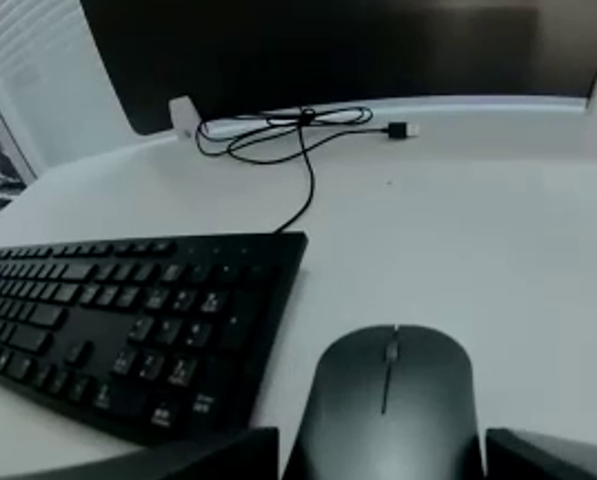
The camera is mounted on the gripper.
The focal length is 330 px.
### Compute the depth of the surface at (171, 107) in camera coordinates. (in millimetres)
458mm

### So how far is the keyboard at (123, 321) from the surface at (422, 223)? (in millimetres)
194mm

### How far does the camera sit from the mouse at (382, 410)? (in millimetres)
90mm

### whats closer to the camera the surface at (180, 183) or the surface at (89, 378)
The surface at (89, 378)

